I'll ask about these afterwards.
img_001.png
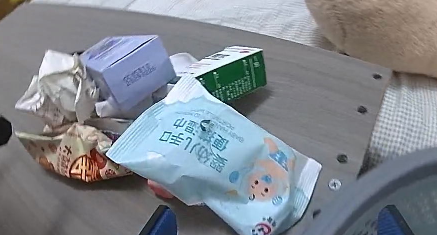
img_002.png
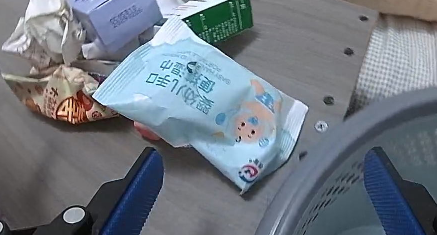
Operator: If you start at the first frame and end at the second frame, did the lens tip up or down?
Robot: Down
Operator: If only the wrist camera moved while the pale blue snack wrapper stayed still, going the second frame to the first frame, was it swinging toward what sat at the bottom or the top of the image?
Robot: The top
